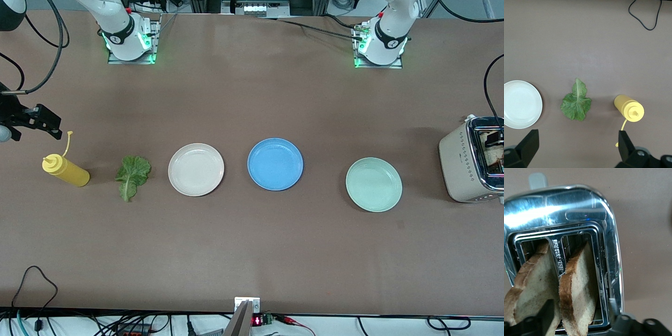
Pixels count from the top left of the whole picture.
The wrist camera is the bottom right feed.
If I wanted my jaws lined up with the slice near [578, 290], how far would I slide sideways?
0.1 inches to the left
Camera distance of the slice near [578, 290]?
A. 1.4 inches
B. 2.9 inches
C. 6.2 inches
C. 6.2 inches
